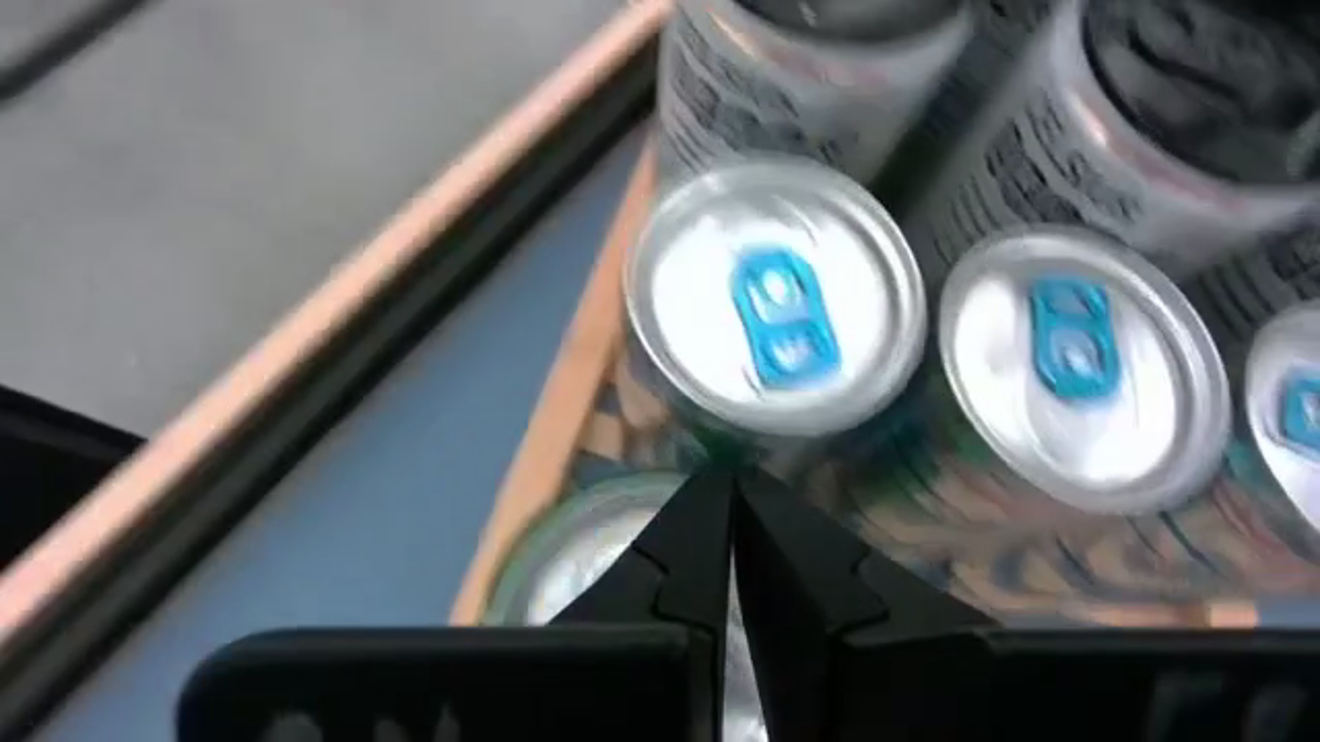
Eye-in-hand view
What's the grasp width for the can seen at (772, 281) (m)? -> About 0.06 metres
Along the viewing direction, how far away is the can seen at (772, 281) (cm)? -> About 12 centimetres
